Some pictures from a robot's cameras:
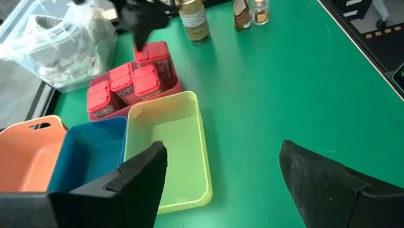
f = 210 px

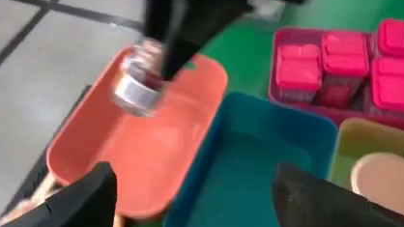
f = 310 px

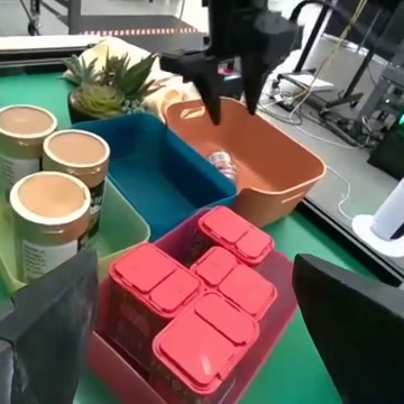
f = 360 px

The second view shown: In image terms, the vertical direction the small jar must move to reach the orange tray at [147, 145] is down.
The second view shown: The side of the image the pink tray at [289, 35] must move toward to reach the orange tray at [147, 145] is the left.
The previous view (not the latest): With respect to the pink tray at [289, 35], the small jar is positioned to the left in the frame.
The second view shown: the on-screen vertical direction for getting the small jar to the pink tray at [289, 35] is up
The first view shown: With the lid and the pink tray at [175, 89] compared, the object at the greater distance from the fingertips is the lid.
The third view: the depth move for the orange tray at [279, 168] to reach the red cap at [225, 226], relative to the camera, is closer
